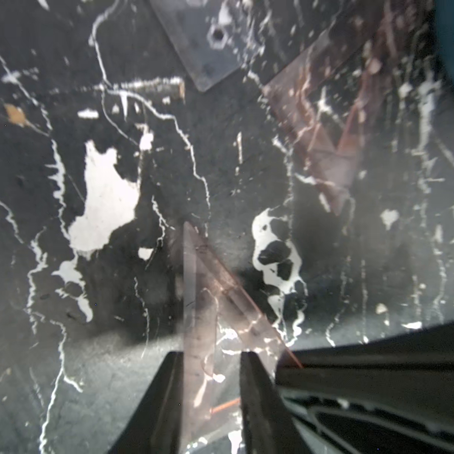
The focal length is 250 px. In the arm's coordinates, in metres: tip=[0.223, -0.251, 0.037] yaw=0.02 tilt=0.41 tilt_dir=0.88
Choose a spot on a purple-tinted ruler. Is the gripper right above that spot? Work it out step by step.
Purple-tinted ruler: pixel (311, 129)
Spot straight below the gripper: (199, 326)
Gap right in the image ≈ 0.055 m
Gap up in the image ≈ 0.085 m
Image right, in the arm's axes = (cos(yaw), sin(yaw)) = (cos(0.02), sin(0.02)) = (1.000, 0.020)
Image up, in the arm's axes = (-sin(yaw), cos(yaw)) = (-0.020, 1.000)
Move = gap right * image right + gap up * image up = 0.055 * (1.000, 0.020) + 0.085 * (-0.020, 1.000) = (0.053, 0.086) m
Goal = tip + move = (0.223, -0.251) + (0.053, 0.086) = (0.276, -0.165) m
Distance to move = sqrt(0.053^2 + 0.086^2) = 0.101 m
Lined up (within 0.02 m)? 0.101 >= 0.02, so no
